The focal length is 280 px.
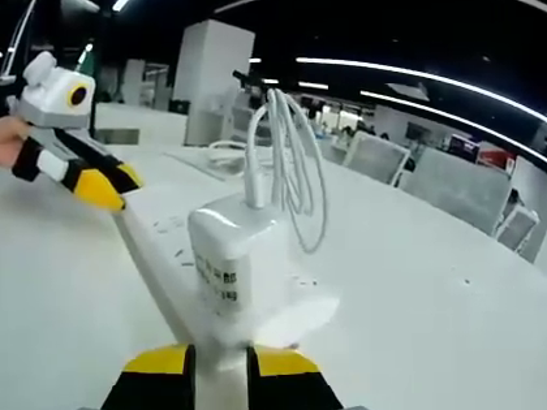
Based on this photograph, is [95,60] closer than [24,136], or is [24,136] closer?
[24,136]

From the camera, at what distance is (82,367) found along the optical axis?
9.0 centimetres

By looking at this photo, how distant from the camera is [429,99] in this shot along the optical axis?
161.56 inches

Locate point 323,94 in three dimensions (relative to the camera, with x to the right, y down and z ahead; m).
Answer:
(1.021, -2.115, 4.954)

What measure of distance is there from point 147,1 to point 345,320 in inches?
201.02

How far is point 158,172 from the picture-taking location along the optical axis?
1.375ft

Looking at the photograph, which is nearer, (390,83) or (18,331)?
(18,331)

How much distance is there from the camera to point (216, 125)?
14.782 feet

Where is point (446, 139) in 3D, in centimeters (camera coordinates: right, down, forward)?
(303.3, -116.1, 401.1)

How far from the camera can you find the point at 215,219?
0.109 m

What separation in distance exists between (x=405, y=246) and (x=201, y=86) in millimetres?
4658

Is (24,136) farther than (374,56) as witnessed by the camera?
No

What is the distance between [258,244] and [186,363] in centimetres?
5.2

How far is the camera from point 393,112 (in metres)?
4.520

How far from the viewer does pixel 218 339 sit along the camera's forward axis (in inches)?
4.56

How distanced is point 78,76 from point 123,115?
6.234 ft

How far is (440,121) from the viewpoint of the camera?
4054 mm

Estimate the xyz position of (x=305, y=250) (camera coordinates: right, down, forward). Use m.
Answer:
(0.030, 0.041, 0.250)

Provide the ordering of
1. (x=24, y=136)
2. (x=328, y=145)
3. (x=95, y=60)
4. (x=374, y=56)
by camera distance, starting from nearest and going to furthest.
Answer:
(x=24, y=136)
(x=95, y=60)
(x=328, y=145)
(x=374, y=56)

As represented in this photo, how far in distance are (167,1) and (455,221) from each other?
4.861m

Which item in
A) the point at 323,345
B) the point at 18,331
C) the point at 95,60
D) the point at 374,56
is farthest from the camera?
the point at 374,56

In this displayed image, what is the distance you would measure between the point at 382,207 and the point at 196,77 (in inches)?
182.16

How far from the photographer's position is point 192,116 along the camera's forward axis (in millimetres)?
4434
